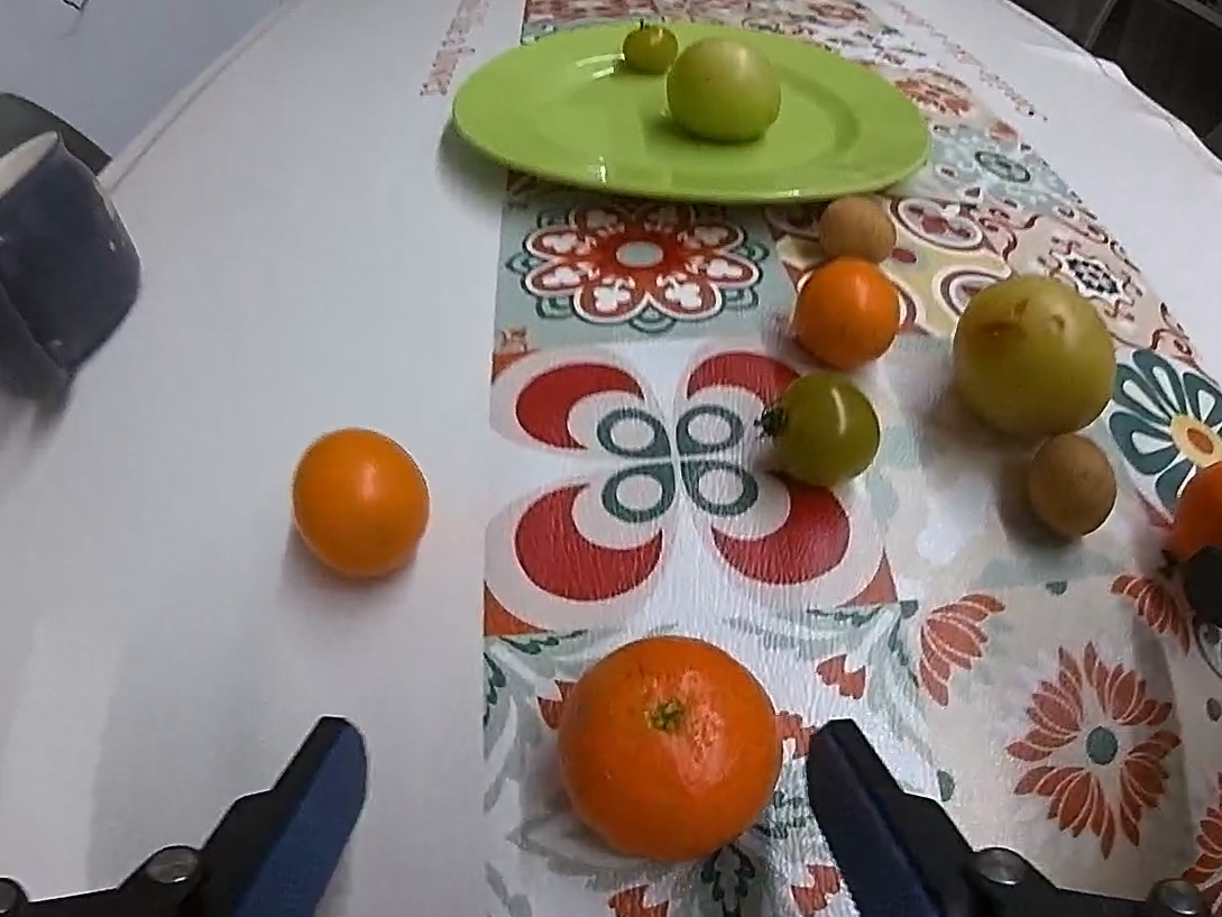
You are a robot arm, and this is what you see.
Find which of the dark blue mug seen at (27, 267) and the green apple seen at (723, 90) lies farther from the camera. The green apple, it's more distant.
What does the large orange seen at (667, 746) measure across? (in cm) That'd be about 3.9 cm.
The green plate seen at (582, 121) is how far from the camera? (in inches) The green plate seen at (582, 121) sits about 10.8 in away.
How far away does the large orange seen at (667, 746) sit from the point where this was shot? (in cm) Roughly 10.8 cm.
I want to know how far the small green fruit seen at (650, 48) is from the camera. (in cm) About 28.7 cm.
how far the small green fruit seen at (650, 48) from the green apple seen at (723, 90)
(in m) Just about 0.092 m.
